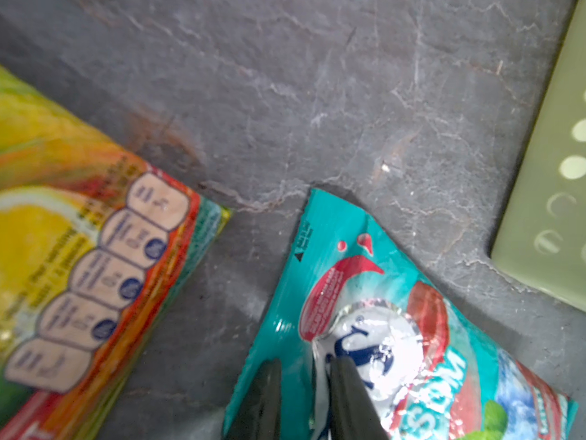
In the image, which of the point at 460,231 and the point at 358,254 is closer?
the point at 358,254

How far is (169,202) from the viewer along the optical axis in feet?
0.22

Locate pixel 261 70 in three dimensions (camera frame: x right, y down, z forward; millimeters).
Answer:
(-9, -39, 83)

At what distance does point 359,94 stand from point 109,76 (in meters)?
0.07

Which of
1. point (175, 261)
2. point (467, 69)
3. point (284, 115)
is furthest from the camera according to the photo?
point (467, 69)

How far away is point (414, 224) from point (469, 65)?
0.204ft

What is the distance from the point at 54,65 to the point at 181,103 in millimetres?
26

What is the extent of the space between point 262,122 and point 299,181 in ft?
0.07

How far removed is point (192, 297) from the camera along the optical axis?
0.09m

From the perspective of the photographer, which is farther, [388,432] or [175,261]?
[388,432]

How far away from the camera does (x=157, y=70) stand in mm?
73

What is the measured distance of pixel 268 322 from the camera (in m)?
0.10

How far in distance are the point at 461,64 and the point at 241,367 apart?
0.426 feet

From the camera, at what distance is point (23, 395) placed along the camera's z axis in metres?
0.06

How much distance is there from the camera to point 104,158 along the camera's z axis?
2.34 inches

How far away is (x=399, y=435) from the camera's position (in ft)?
0.33

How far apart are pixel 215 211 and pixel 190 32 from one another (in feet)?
0.14

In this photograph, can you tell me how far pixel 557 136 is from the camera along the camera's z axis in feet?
0.41

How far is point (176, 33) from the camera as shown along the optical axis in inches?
2.89

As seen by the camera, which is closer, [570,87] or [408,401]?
[408,401]

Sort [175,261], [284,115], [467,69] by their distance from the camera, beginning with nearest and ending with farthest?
[175,261]
[284,115]
[467,69]

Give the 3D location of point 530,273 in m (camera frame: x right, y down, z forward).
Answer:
(0.096, 0.020, 0.120)

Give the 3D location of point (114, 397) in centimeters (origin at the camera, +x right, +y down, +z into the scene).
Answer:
(-4.3, 4.0, 7.6)
